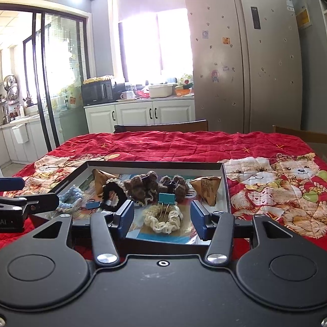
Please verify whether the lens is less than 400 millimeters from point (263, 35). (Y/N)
N.
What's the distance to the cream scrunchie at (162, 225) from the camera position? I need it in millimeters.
About 245 millimeters.
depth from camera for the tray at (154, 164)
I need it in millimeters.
About 402 millimeters.
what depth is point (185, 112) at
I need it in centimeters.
About 180.8 centimeters.
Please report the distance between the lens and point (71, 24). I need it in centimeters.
About 173.8 centimeters.
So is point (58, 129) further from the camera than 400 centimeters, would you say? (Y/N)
N.
